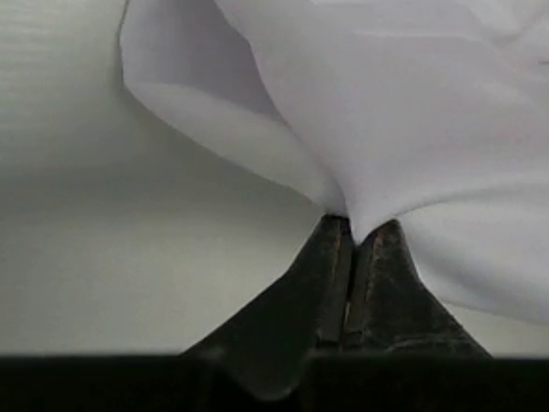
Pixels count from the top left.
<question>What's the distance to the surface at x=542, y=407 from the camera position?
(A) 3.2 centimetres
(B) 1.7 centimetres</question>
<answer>(A)</answer>
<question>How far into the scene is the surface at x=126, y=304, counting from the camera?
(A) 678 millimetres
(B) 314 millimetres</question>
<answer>(B)</answer>
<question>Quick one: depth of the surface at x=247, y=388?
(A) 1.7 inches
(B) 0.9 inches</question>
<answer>(A)</answer>
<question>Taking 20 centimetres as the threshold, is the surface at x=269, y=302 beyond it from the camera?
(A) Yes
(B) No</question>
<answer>(B)</answer>
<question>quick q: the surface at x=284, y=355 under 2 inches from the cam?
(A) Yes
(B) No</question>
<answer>(B)</answer>
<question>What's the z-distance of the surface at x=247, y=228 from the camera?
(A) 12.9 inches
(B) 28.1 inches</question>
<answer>(A)</answer>
